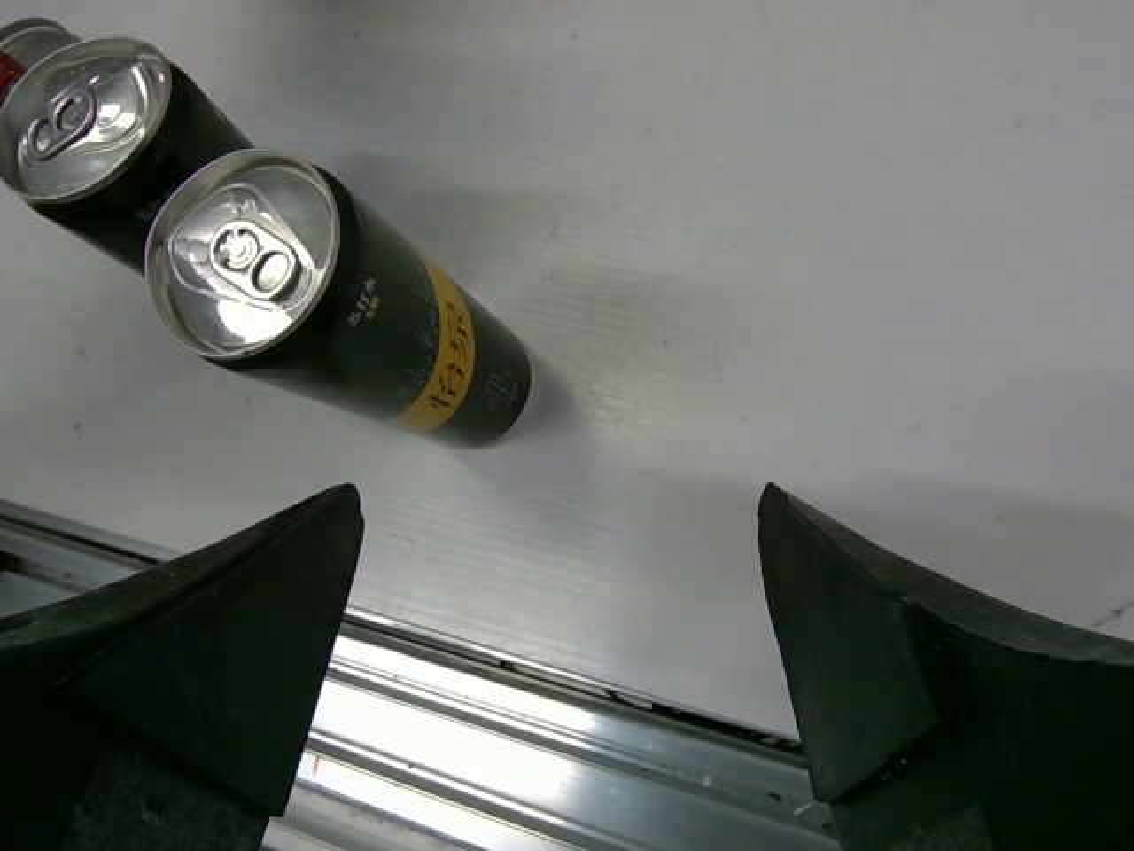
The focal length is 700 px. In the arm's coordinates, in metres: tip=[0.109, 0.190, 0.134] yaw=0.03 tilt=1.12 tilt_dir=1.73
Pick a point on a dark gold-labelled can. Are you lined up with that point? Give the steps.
Dark gold-labelled can: at (337, 320)
Where the gripper would land, going straight down: (659, 540)
Error right in the image ≈ -0.055 m
Error up in the image ≈ 0.047 m
Image right, in the arm's axes = (cos(yaw), sin(yaw)) = (cos(0.03), sin(0.03)) = (1.000, 0.030)
Image up, in the arm's axes = (-sin(yaw), cos(yaw)) = (-0.030, 1.000)
Move = error right * image right + error up * image up = -0.055 * (1.000, 0.030) + 0.047 * (-0.030, 1.000) = (-0.056, 0.045) m
New position = tip + move = (0.109, 0.190) + (-0.056, 0.045) = (0.053, 0.235) m
Distance to move = sqrt((-0.056)^2 + 0.045^2) = 0.072 m
Lined up (within 0.02 m)? 0.072 >= 0.02, so no
